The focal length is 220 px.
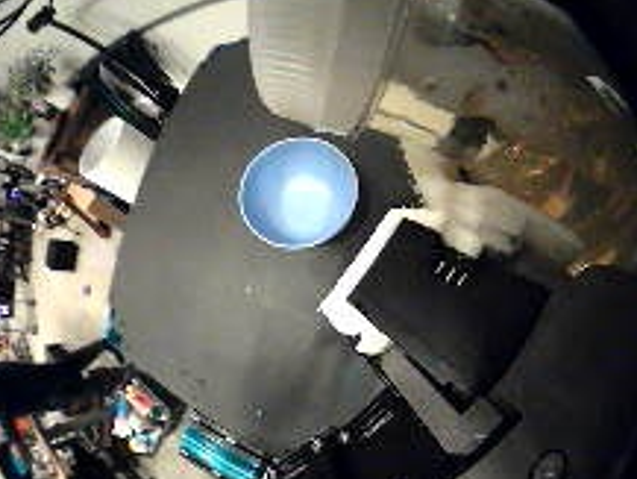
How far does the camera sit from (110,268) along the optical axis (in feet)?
4.754

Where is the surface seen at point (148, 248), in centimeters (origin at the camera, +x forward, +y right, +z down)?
(38.5, -34.6, 0.6)

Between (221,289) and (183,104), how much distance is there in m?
0.481

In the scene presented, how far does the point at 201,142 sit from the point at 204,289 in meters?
0.310

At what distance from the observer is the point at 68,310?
1452 millimetres

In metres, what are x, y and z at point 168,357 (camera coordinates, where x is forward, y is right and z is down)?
(0.327, -0.275, 0.217)

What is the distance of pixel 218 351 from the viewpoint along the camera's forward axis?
0.322 m

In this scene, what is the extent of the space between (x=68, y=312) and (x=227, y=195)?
9.491 feet

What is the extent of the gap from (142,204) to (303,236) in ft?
1.266

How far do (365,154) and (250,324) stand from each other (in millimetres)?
329

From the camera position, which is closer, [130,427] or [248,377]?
[248,377]

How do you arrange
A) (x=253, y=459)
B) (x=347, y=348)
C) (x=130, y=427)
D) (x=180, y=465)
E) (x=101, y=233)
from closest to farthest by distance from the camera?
(x=347, y=348) → (x=253, y=459) → (x=130, y=427) → (x=180, y=465) → (x=101, y=233)

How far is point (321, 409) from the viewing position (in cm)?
28.6

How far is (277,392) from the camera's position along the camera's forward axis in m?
0.298

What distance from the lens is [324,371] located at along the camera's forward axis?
30.1 cm

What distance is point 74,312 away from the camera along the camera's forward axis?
1427 millimetres

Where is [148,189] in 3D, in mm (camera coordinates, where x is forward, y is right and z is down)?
(420, -371, -130)

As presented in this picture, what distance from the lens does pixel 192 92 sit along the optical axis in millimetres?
473

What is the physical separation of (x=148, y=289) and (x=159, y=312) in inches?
2.31

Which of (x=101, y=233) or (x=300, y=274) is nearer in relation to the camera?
(x=300, y=274)

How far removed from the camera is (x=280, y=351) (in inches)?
12.36

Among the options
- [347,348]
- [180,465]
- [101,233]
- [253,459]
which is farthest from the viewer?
[101,233]

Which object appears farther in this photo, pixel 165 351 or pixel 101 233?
pixel 101 233
